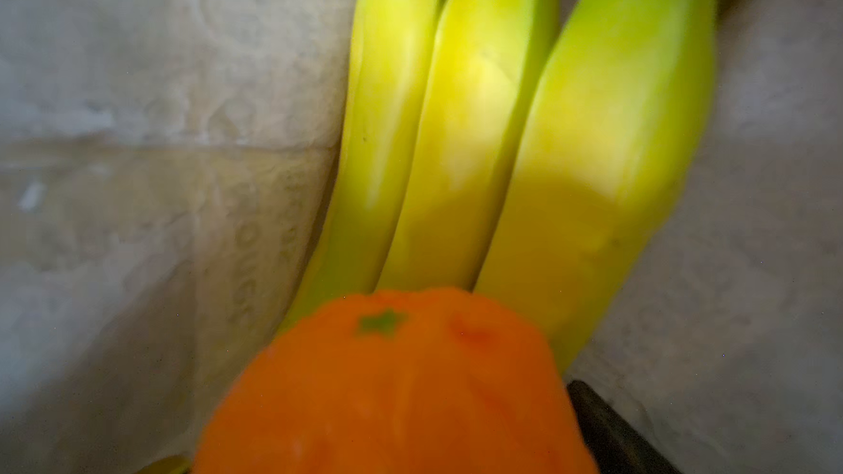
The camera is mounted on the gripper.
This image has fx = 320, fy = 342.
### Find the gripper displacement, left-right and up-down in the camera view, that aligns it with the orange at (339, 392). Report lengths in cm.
left by 1.4 cm and up by 3.9 cm

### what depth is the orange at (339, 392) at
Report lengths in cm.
about 5.4 cm

